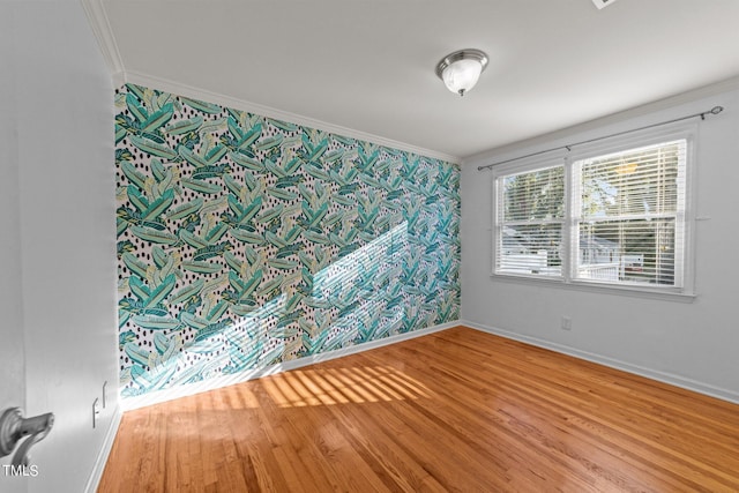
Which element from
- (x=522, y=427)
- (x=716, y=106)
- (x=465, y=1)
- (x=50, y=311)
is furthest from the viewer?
(x=716, y=106)

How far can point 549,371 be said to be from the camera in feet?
9.42

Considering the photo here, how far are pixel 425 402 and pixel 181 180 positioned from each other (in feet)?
8.62

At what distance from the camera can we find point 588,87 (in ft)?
7.98

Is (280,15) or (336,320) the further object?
(336,320)

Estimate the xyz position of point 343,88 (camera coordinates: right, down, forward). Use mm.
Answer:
(-213, -1299, 2424)

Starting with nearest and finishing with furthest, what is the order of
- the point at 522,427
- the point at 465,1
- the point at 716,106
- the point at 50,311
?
1. the point at 50,311
2. the point at 465,1
3. the point at 522,427
4. the point at 716,106

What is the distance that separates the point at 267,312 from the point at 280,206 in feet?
3.33

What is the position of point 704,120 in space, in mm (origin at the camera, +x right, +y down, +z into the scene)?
(2807, -1053, 2471)

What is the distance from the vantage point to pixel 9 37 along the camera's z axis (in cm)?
65

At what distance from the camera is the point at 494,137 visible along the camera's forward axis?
3590mm

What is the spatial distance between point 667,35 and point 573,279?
2281 mm

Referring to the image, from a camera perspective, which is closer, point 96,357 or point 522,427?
point 96,357

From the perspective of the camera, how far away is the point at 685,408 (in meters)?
2.24

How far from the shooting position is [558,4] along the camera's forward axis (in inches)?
62.6

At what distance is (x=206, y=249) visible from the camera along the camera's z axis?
2.47 metres

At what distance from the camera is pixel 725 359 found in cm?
237

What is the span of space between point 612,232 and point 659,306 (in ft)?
2.55

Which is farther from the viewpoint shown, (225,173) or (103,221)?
(225,173)

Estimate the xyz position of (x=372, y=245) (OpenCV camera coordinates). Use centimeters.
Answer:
(3, -1, 353)

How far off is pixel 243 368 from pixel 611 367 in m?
3.59

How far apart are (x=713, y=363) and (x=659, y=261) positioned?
89 centimetres

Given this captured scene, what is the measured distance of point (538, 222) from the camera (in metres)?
3.62
